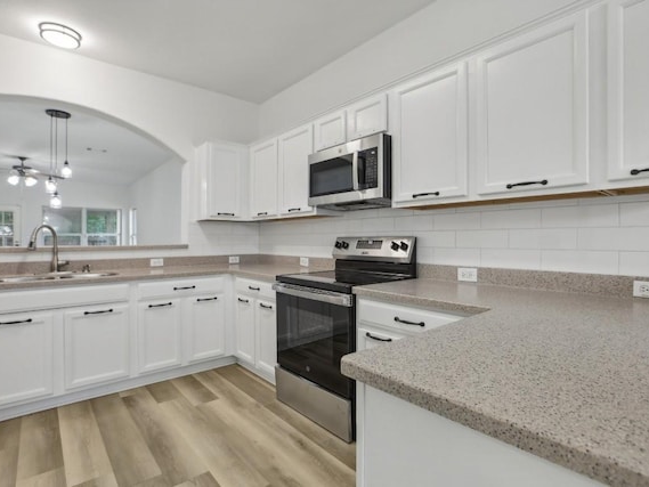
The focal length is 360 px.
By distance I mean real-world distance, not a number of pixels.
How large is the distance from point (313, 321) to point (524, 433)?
182cm

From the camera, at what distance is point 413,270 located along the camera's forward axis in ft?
7.80

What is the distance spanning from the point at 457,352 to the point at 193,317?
2.65 metres

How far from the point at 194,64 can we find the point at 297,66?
2.96 ft

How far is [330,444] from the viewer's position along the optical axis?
2.00 metres

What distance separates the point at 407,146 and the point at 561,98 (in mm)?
808

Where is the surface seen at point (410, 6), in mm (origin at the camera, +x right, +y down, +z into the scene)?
(581, -1603, 2413)

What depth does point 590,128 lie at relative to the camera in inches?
56.1

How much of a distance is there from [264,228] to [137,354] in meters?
1.77

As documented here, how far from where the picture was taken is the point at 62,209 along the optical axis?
28.1ft

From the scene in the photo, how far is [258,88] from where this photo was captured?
371cm

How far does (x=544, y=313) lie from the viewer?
1248 mm

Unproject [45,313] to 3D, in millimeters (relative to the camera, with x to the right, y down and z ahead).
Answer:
(-1841, 459, 2442)

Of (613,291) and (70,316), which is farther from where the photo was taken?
(70,316)

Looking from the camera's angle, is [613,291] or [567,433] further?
[613,291]

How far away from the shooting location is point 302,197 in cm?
294

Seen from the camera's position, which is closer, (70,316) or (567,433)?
(567,433)

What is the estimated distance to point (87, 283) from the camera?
257cm

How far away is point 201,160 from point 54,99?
3.85ft

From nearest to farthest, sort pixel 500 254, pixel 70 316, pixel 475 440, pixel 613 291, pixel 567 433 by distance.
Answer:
pixel 567 433
pixel 475 440
pixel 613 291
pixel 500 254
pixel 70 316

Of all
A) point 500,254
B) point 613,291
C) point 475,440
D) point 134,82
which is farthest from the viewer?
point 134,82

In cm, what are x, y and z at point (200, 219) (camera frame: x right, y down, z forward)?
(-122, -24, 359)

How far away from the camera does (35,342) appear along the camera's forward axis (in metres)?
2.41
